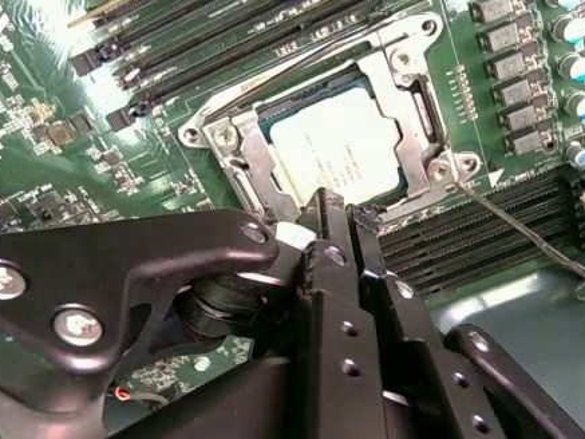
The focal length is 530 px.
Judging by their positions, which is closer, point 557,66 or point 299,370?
point 299,370

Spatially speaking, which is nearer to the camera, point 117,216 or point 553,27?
point 553,27

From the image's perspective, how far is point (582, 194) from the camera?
8.21 inches

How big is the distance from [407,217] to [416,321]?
114mm

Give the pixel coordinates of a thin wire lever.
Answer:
[533, 238]

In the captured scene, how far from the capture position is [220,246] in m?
0.101

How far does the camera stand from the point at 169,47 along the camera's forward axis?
0.613 feet

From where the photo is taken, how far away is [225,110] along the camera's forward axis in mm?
197

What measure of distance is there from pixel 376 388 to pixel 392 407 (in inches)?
0.46

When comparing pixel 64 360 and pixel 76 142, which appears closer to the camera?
pixel 64 360

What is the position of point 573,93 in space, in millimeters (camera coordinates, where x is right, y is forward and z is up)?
(106, 199, 47)

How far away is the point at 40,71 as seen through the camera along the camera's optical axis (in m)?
0.193

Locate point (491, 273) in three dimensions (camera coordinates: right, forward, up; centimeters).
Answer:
(8.9, 23.5, -2.4)

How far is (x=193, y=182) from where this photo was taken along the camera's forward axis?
0.213m

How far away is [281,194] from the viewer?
0.209m

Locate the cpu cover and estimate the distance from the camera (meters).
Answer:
(425, 102), 0.198 meters

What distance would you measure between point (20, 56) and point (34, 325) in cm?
15.7

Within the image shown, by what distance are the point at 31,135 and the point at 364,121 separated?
12.6cm

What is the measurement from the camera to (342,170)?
0.667ft
